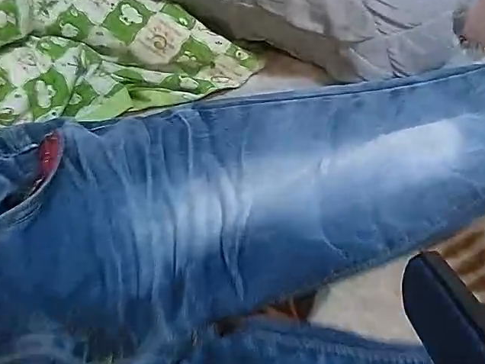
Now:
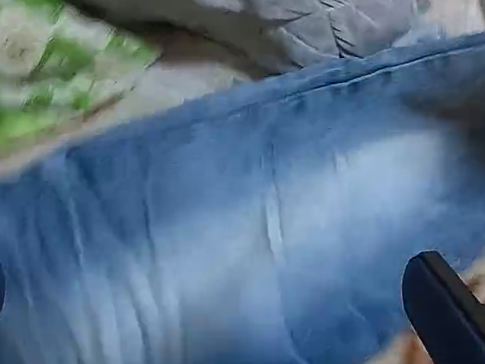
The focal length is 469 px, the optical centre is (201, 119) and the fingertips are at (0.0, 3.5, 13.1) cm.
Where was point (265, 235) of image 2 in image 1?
[320, 171]
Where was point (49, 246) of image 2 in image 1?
[169, 157]
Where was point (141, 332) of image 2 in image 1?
[221, 215]
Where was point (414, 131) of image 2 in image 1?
[442, 125]
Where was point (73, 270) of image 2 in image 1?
[183, 173]
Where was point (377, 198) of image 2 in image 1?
[404, 162]
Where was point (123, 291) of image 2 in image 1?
[214, 189]
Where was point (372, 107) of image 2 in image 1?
[412, 107]
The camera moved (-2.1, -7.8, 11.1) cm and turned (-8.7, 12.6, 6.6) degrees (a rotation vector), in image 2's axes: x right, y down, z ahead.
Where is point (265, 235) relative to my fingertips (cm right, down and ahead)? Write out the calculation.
Match in image 1: (320, 171)
Lens distortion: small
Without the rotation = (320, 171) rotated by (8.7, -12.6, -6.6) degrees = (215, 91)
Shift in y = 91 − 235 = -144 px
Pixels from centre = 91 − 119 = -28 px
Depth = (focal length × move down − pixels from centre × move ahead) ÷ shift = (469 × (-7.8) − (-28) × 11.1) ÷ (-144) = (-3658.2 − (-310.8)) ÷ (-144) = -3347.4 ÷ (-144) = 23.2 cm
Right of the camera ≈ 3.3 cm
Down from the camera ≈ 5.9 cm
From the fingertips = (right, down, depth) − fingertips = (3.3, 5.9, 23.2) − (0.0, 3.5, 13.1) = (3.3, 2.4, 10.1) cm
Between the fingers? no
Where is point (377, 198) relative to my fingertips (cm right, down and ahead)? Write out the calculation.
Match in image 1: (404, 162)
Lens distortion: large, but it mostly cancels out here
Without the rotation = (404, 162) rotated by (8.7, -12.6, -6.6) degrees = (290, 74)
Shift in y = 74 − 198 = -124 px
Pixels from centre = 74 − 119 = -45 px
Depth = (focal length × move down − pixels from centre × move ahead) ÷ shift = (469 × (-7.8) − (-45) × 11.1) ÷ (-124) = (-3658.2 − (-499.5)) ÷ (-124) = -3158.7 ÷ (-124) = 25.5 cm
Right of the camera ≈ 10.2 cm
Down from the camera ≈ 4.5 cm
From the fingertips = (right, down, depth) − fingertips = (10.2, 4.5, 25.5) − (0.0, 3.5, 13.1) = (10.2, 1.0, 12.4) cm
Between the fingers? no
